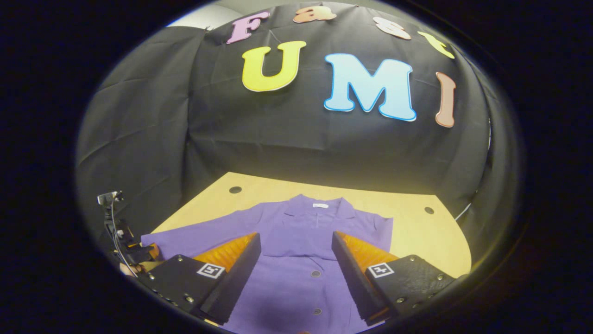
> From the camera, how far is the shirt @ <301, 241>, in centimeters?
The shirt @ <301, 241> lies at roughly 32.9 cm from the camera.
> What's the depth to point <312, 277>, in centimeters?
Looking through the camera, point <312, 277> is about 24.0 cm away.
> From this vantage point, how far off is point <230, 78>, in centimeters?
Point <230, 78> lies at roughly 52.4 cm from the camera.
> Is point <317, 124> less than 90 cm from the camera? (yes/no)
yes
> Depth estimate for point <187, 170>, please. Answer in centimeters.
The distance from the camera to point <187, 170> is 76.1 cm.
